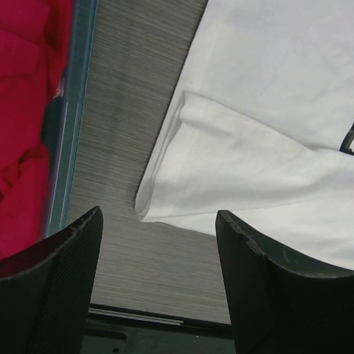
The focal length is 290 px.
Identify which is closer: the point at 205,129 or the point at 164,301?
the point at 205,129

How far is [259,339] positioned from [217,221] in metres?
0.064

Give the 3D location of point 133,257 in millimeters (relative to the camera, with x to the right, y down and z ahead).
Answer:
(-45, 84, 298)

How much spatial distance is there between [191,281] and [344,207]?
197 millimetres

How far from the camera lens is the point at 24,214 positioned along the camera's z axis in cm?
20.9

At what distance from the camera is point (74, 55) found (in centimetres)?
17.5

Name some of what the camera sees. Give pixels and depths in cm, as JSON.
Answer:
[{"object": "grey-blue plastic tub", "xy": [83, 74], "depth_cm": 17.8}]

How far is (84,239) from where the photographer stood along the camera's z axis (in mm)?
112

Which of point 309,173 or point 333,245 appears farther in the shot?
point 333,245

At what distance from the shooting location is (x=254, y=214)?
319 mm

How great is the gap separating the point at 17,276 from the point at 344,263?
40.0 cm

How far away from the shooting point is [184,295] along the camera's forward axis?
0.326 meters

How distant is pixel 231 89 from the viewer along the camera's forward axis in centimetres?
27.7

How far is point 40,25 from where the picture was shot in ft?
0.611

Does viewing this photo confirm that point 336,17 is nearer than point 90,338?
Yes

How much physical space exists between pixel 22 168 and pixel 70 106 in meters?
0.073

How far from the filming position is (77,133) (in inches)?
7.40

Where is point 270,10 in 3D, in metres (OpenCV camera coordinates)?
(0.086, -0.152, 0.266)
